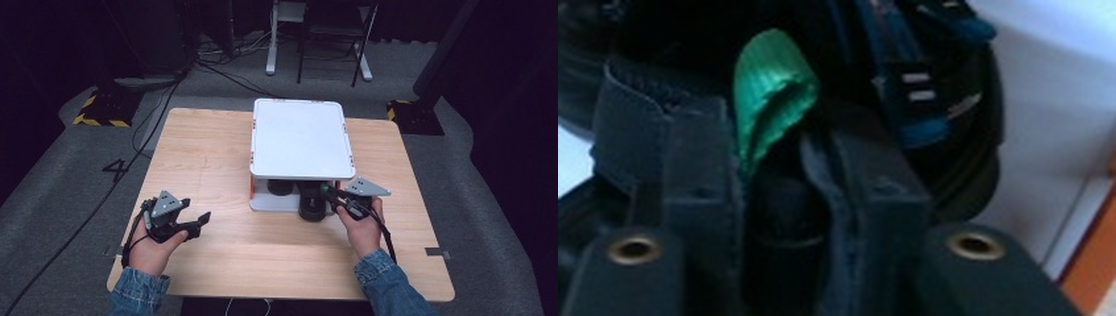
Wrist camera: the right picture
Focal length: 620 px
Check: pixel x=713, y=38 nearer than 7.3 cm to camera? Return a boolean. False
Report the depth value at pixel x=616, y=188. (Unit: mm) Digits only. 129
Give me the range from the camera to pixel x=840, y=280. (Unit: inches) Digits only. 3.2
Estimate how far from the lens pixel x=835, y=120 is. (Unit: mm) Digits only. 94
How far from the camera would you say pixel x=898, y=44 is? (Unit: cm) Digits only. 12.1
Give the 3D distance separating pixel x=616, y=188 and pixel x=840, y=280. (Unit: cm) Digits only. 6.8
